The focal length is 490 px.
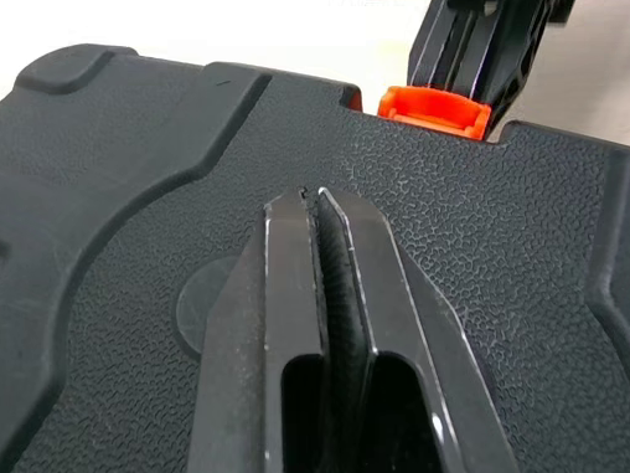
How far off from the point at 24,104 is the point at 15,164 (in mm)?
30

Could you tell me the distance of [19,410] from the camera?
0.087m

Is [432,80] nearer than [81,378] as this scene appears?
No

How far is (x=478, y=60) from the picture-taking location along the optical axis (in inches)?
6.05

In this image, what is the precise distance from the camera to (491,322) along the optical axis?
0.309ft

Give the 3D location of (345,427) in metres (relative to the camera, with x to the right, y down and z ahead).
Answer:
(0.004, 0.025, 0.064)

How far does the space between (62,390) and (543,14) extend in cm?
17.5

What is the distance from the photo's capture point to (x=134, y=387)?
3.47 inches

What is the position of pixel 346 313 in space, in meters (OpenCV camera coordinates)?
(0.004, 0.010, 0.066)

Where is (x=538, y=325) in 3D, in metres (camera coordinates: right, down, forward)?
(0.042, 0.017, 0.093)

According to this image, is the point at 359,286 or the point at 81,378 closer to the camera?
the point at 359,286

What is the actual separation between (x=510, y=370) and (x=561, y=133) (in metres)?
0.065

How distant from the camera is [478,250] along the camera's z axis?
0.342 feet

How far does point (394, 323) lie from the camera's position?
6.2 centimetres

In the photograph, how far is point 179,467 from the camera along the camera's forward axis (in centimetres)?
8.1

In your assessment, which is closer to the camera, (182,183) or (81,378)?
(81,378)

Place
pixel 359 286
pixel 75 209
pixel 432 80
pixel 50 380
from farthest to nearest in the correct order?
pixel 432 80, pixel 75 209, pixel 50 380, pixel 359 286

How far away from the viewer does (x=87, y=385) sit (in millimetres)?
90

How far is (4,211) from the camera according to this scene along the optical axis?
0.393 ft

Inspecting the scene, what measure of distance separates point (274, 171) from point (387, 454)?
77 millimetres

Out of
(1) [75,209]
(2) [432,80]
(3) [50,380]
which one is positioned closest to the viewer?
(3) [50,380]

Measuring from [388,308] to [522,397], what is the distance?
0.039m

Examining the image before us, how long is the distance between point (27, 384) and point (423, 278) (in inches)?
2.99
